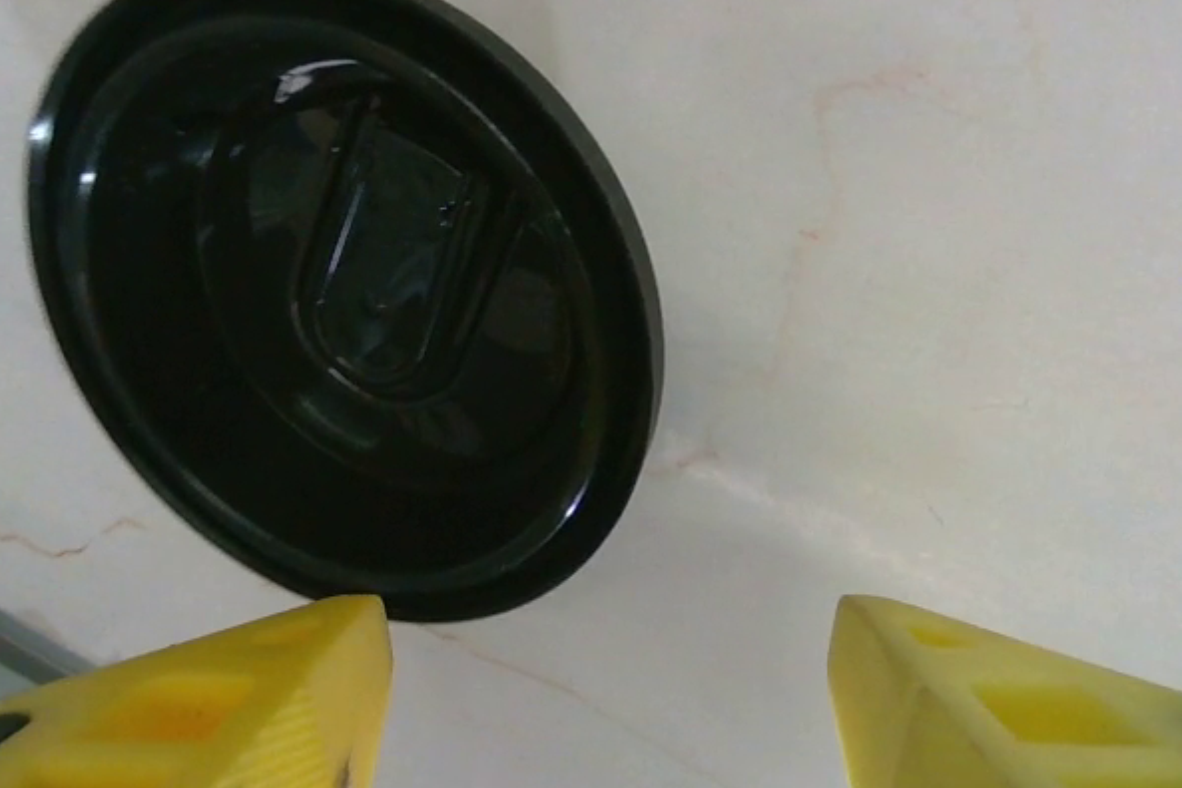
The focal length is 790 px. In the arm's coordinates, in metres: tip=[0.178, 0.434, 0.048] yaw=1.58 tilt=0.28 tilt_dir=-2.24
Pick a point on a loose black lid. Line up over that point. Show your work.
Loose black lid: at (343, 288)
Spot straight below the gripper: (654, 515)
Offset right in the picture ≈ -0.047 m
Offset up in the picture ≈ 0.035 m
Picture right, in the arm's axes = (cos(yaw), sin(yaw)) = (cos(1.58), sin(1.58)) = (-0.009, 1.000)
Picture up, in the arm's axes = (-sin(yaw), cos(yaw)) = (-1.000, -0.009)
Move = offset right × picture right + offset up × picture up = -0.047 × (-0.009, 1.000) + 0.035 × (-1.000, -0.009) = (-0.035, -0.047) m
Target = tip + move = (0.178, 0.434) + (-0.035, -0.047) = (0.143, 0.387) m
Length of the move = √((-0.035)² + (-0.047)²) = 0.059 m
Already lined up (within 0.02 m)? 0.059 ≥ 0.02, so no
